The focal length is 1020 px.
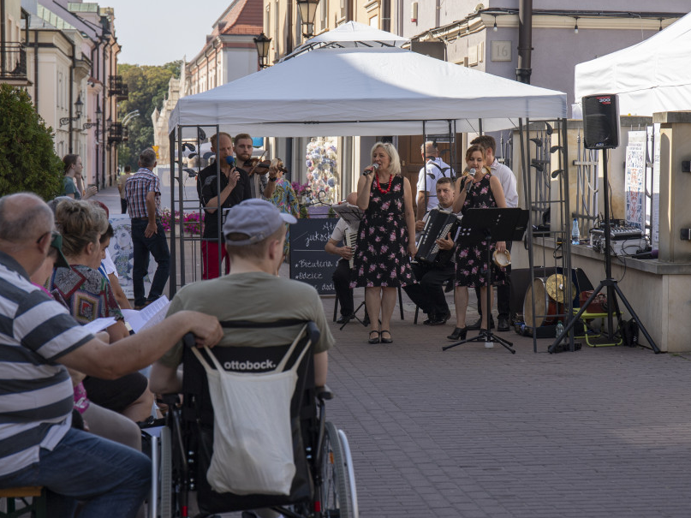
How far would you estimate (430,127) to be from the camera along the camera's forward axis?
567 inches

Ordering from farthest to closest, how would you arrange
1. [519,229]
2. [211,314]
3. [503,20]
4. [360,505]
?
[503,20] > [519,229] > [360,505] > [211,314]

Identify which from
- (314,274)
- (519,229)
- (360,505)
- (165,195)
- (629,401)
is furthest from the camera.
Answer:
(165,195)

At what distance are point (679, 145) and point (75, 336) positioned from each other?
756 centimetres

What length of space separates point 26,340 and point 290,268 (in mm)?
9381

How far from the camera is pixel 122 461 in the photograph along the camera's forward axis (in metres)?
3.76

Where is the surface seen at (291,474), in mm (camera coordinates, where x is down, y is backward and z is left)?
(758, -3579, 189)

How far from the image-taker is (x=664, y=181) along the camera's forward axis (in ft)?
32.3

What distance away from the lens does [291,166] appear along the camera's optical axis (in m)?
27.3

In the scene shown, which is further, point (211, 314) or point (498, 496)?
point (498, 496)

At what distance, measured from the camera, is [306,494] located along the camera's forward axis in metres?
3.68

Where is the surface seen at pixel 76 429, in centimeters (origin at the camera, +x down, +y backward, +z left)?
(63, -380, 100)

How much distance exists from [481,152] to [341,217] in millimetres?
1847

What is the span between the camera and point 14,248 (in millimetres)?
3647

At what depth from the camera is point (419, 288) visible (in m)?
11.6

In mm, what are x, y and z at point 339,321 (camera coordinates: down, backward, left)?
(725, -11791, 69)

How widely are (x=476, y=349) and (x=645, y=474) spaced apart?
419cm

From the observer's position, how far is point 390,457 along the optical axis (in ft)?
20.4

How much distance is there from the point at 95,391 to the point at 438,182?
21.8 feet

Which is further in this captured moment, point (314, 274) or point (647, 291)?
point (314, 274)

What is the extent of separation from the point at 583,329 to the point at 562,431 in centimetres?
385

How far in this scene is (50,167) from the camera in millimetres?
12482

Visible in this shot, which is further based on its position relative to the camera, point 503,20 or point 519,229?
point 503,20
